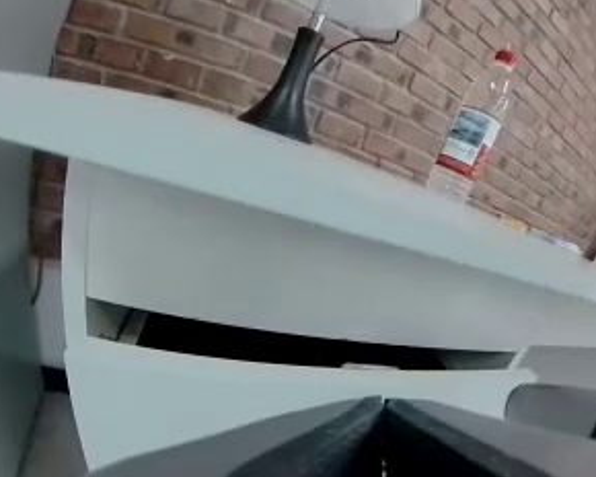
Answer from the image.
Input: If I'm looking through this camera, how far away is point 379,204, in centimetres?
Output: 8.0
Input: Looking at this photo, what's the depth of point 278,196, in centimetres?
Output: 7.6
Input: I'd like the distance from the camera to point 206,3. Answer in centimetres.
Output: 52.3
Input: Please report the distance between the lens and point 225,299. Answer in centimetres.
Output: 15.1
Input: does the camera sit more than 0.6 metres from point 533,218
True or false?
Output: true
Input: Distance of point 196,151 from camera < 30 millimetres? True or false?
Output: false
